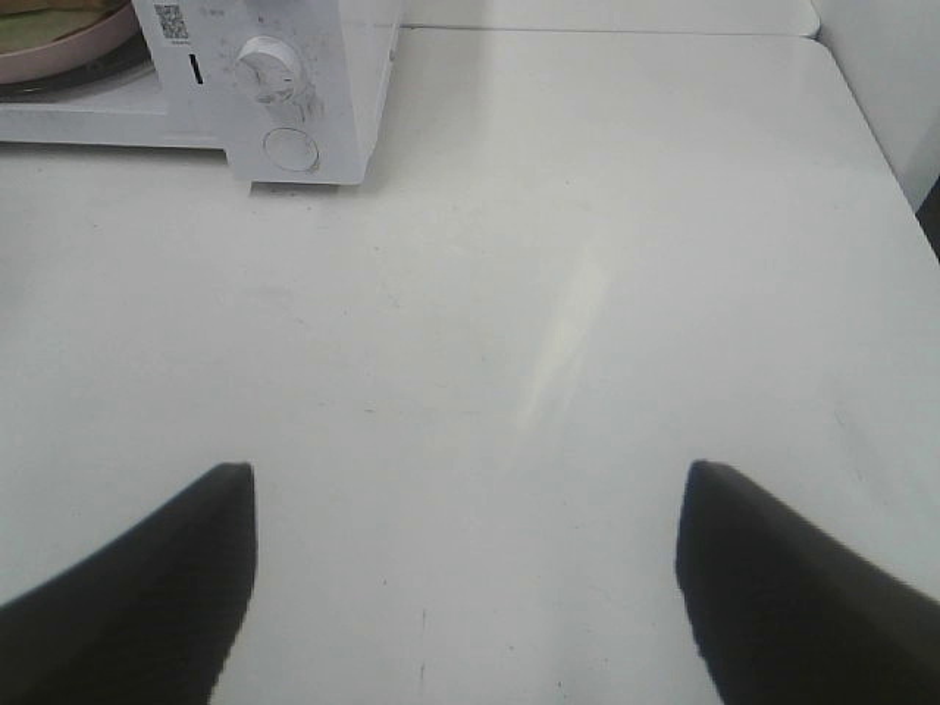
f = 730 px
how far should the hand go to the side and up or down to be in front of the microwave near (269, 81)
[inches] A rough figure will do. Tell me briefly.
Just 4 in to the left and 2 in up.

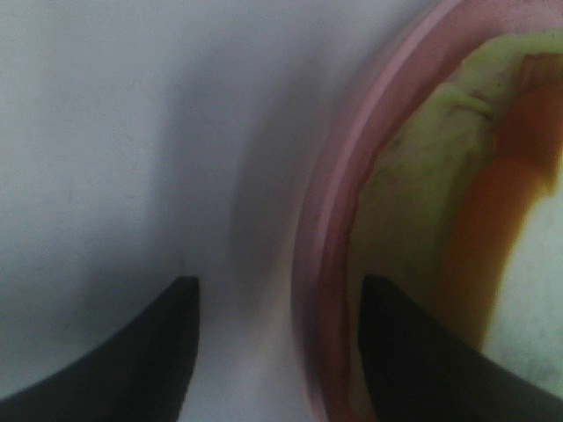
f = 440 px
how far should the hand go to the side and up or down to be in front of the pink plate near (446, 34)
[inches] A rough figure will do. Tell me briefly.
Just 2 in to the right and 3 in up.

